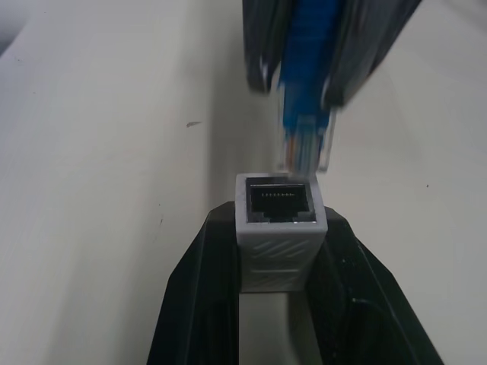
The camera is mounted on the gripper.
> Before I do anything, I need to know how wide the white coupler is. Answer in a sentence.
A gripper closing on the white coupler needs an opening of about 2.0 cm.
> depth from camera for the white coupler
Answer in a sentence.
The depth of the white coupler is 6.7 cm.
